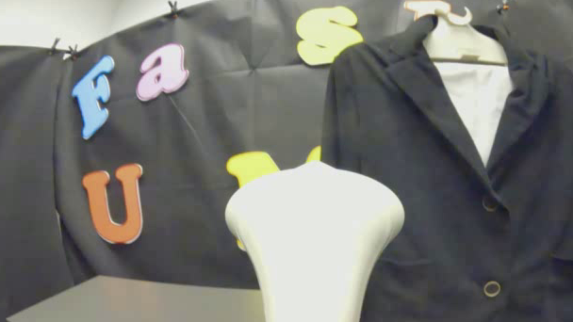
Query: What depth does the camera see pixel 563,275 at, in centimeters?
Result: 22.9 centimeters, roughly.
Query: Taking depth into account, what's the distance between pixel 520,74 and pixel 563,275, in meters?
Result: Approximately 0.318 meters.
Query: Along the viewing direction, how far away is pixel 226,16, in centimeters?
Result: About 83.5 centimeters from the camera.
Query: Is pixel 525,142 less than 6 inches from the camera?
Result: No.
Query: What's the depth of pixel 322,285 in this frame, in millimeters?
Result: Looks like 109 millimeters.
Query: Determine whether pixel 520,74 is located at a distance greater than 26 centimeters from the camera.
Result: Yes.
